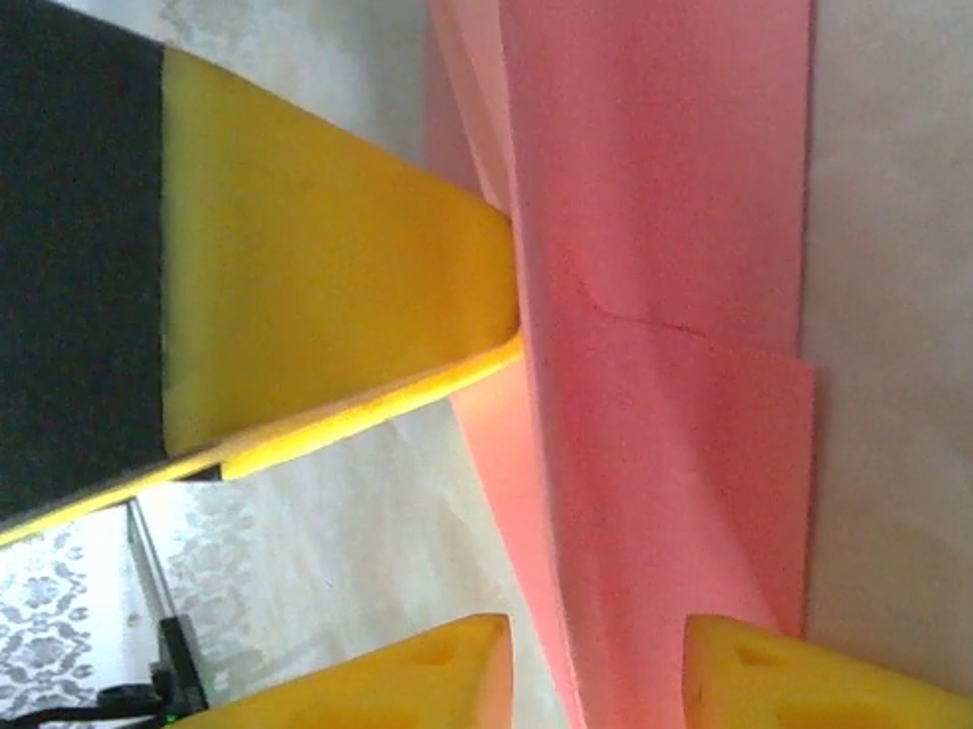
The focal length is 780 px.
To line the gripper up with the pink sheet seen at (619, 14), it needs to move 0.1 inches right.
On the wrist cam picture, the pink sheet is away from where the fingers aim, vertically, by 2.7 inches up.
